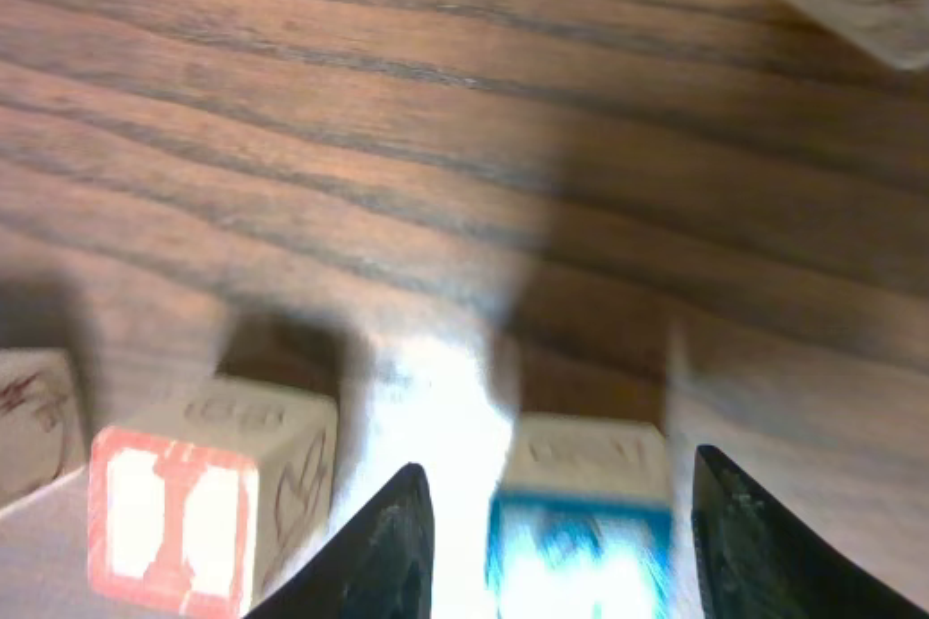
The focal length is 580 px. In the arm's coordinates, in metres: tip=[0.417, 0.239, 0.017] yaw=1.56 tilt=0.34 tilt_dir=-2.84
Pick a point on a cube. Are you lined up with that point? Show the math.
Cube: pixel (212, 469)
Spot straight below the gripper: (544, 506)
Error right in the image ≈ -0.055 m
Error up in the image ≈ 0.005 m
Image right, in the arm's axes = (cos(yaw), sin(yaw)) = (cos(1.56), sin(1.56)) = (0.011, 1.000)
Image up, in the arm's axes = (-sin(yaw), cos(yaw)) = (-1.000, 0.011)
Move = error right × image right + error up × image up = -0.055 × (0.011, 1.000) + 0.005 × (-1.000, 0.011) = (-0.006, -0.055) m
New position = tip + move = (0.417, 0.239) + (-0.006, -0.055) = (0.411, 0.184) m
Length of the move = √((-0.006)² + (-0.055)²) = 0.055 m
Lined up (within 0.02 m)? 0.055 ≥ 0.02, so no
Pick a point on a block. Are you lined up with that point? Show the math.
Block: pixel (580, 501)
Spot straight below the gripper: (544, 506)
Error right in the image ≈ 0.006 m
Error up in the image ≈ 0.005 m
Image right, in the arm's axes = (cos(yaw), sin(yaw)) = (cos(1.56), sin(1.56)) = (0.011, 1.000)
Image up, in the arm's axes = (-sin(yaw), cos(yaw)) = (-1.000, 0.011)
Move = error right × image right + error up × image up = 0.006 × (0.011, 1.000) + 0.005 × (-1.000, 0.011) = (-0.005, 0.006) m
New position = tip + move = (0.417, 0.239) + (-0.005, 0.006) = (0.412, 0.245) m
Length of the move = √((-0.005)² + 0.006²) = 0.008 m
Lined up (within 0.02 m)? 0.008 < 0.02, so yes
